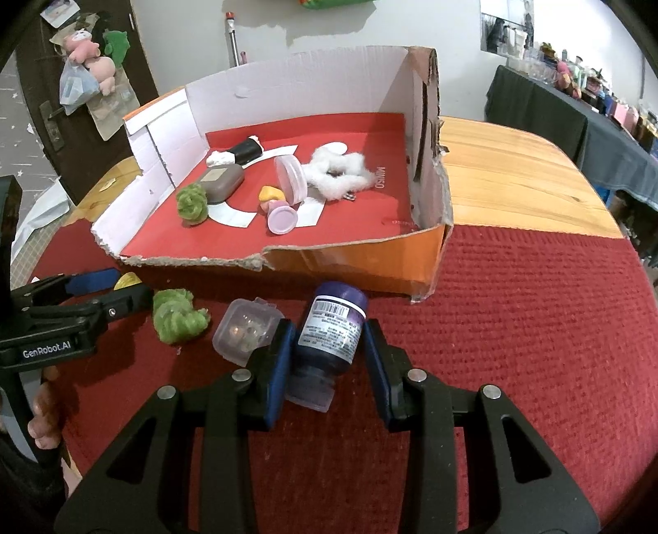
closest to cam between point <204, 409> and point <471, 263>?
point <204, 409>
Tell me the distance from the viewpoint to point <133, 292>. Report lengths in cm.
13.2 centimetres
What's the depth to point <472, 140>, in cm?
25.4 centimetres
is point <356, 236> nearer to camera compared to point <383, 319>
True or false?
false
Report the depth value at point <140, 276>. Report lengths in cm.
17.6 centimetres
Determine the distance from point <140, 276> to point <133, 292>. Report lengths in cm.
5.5 centimetres
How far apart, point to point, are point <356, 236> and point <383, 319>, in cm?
5.4 centimetres
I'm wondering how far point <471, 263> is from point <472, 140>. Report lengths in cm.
21.2 centimetres
